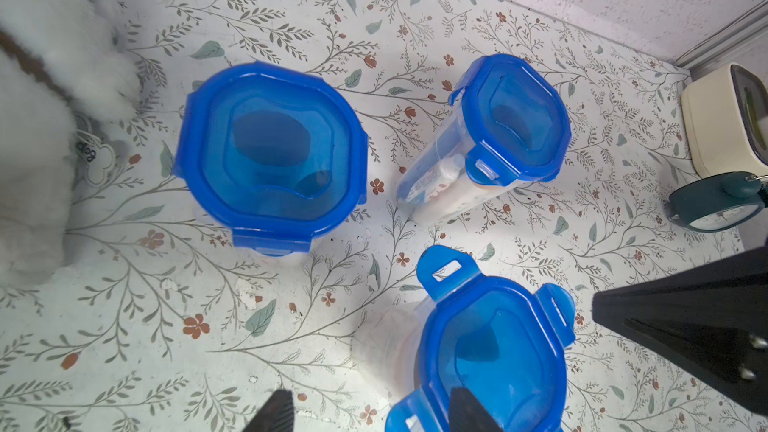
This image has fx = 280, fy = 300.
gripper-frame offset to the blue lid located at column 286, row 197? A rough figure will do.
Left: 0.04 metres, up: 0.05 metres, forward: 0.06 metres.

